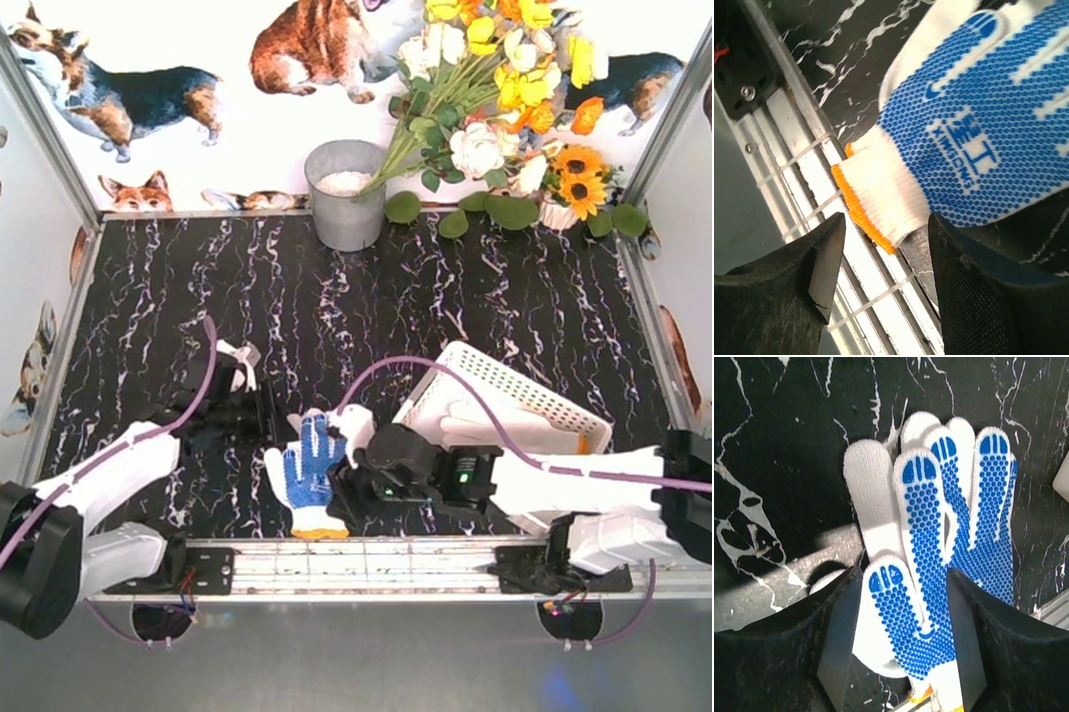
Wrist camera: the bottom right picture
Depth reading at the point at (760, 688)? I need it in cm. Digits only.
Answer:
5.5
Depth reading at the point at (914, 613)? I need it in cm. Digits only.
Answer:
19.1
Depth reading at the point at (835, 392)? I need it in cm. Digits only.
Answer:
14.2
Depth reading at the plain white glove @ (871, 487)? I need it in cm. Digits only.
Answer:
16.4
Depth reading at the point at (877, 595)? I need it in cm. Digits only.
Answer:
18.0
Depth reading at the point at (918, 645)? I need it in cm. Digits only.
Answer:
20.2
